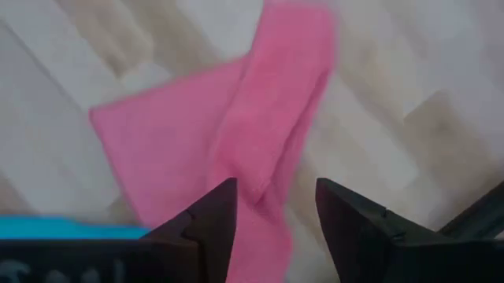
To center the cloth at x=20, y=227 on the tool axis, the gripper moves 0.217 metres to the left and 0.093 metres down.
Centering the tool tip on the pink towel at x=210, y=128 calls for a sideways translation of 0.047 metres to the left.
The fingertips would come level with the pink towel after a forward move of 0.115 metres.
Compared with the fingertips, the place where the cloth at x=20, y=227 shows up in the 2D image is lower.
